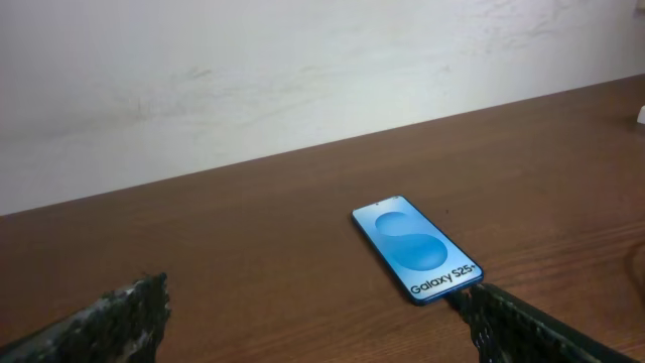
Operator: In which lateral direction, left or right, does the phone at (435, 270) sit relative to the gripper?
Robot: Right.
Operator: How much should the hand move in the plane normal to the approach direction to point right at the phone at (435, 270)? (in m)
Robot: Right: 0.109 m, down: 0.143 m.
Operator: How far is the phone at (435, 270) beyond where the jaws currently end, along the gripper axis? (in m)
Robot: 0.174 m.
